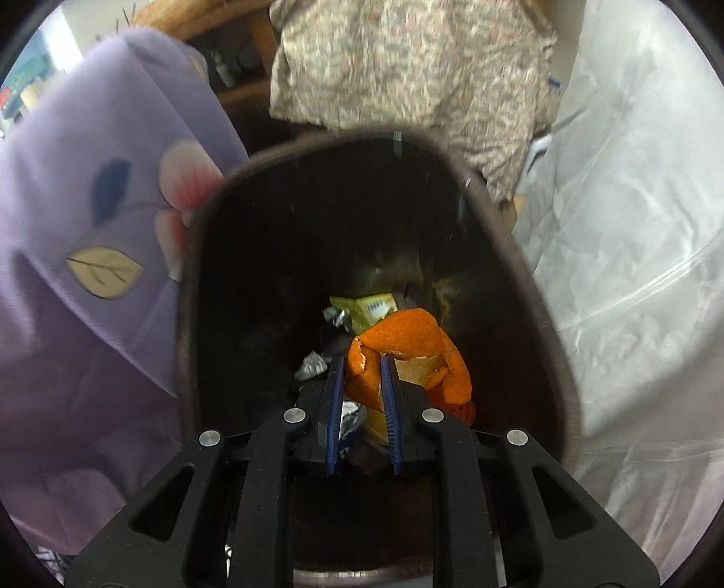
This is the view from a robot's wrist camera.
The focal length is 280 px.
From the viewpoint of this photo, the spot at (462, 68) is 37.9cm away.
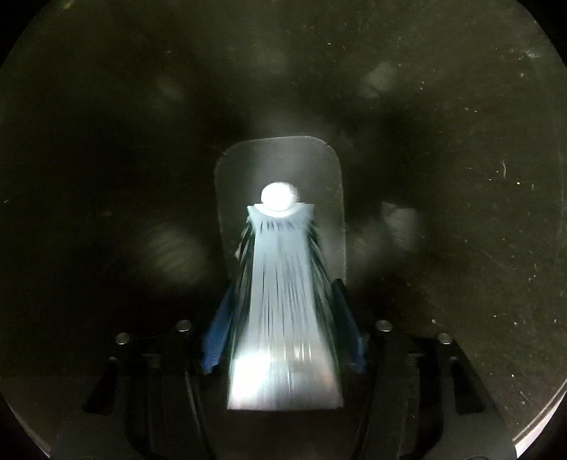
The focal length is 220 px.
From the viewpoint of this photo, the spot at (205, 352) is 7.2cm away.
